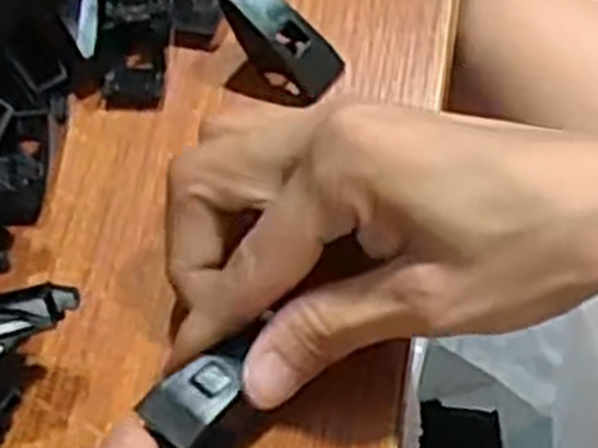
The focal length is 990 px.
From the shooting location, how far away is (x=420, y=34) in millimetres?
318

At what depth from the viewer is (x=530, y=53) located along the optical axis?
1.419 feet

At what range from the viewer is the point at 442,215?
218 millimetres

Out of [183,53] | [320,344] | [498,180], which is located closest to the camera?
[498,180]

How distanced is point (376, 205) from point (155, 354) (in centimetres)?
8.6

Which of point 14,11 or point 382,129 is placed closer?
point 382,129

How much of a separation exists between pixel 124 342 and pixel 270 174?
66 millimetres

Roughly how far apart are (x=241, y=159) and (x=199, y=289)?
37 mm

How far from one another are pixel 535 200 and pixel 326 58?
0.374 feet

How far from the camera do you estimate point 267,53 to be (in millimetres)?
306

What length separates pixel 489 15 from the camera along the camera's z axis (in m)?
0.45

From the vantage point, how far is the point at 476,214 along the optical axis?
0.22 m

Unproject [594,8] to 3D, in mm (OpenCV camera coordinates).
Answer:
(137, -101, 450)

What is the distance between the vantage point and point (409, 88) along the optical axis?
0.31 meters

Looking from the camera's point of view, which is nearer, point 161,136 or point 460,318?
point 460,318

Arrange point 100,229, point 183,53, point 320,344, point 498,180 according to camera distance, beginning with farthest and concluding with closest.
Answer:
point 183,53 → point 100,229 → point 320,344 → point 498,180

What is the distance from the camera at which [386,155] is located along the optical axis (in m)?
0.22

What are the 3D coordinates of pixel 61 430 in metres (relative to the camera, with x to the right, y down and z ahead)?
(-0.062, 0.054, 0.265)

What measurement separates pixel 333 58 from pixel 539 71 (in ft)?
0.49

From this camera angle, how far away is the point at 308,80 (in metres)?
0.31

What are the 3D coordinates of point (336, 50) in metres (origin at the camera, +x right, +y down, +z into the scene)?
(0.012, -0.055, 0.317)

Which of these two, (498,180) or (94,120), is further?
(94,120)

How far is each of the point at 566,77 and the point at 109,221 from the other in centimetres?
22.3
